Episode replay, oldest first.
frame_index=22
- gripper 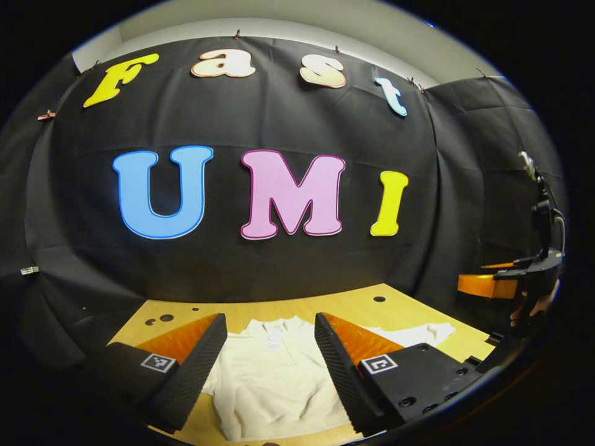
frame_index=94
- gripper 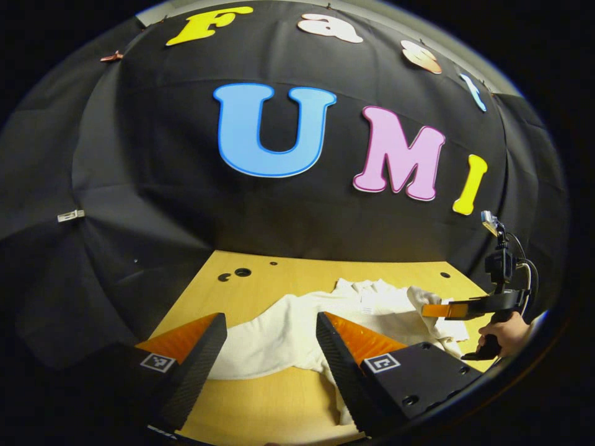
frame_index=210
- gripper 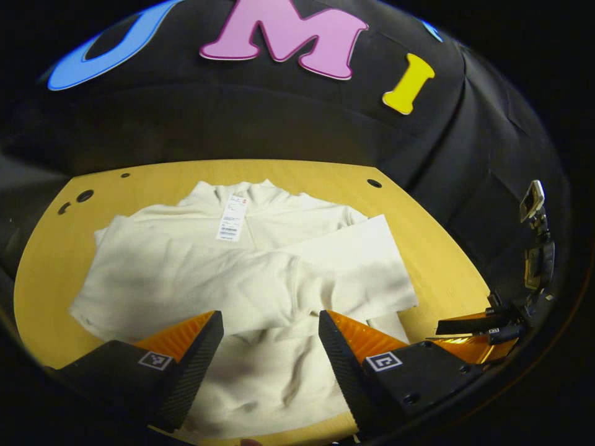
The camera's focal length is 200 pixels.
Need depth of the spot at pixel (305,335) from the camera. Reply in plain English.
Seen from the camera, the spot at pixel (305,335) lies at a depth of 0.199 m.
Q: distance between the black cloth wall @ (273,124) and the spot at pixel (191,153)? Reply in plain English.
In the real scene, the black cloth wall @ (273,124) and the spot at pixel (191,153) are separated by 0.227 m, point to point.
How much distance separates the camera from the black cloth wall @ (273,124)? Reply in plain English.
Looking through the camera, the black cloth wall @ (273,124) is about 0.434 m away.
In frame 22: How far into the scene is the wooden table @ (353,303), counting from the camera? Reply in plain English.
The z-distance from the camera to the wooden table @ (353,303) is 0.689 m.
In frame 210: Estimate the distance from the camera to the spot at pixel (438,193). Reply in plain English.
Measured from the camera, the spot at pixel (438,193) is 0.746 m away.
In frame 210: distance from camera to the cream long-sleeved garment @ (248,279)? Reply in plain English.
The cream long-sleeved garment @ (248,279) sits 0.241 m from the camera.
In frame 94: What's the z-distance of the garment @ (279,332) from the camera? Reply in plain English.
The garment @ (279,332) is at a depth of 0.352 m.
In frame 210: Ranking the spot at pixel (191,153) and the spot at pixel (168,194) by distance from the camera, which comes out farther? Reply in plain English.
Of the spot at pixel (191,153) and the spot at pixel (168,194), the more remote from the camera is the spot at pixel (191,153).
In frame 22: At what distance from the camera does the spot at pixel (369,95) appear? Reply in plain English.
From the lens, the spot at pixel (369,95) is about 0.651 m away.
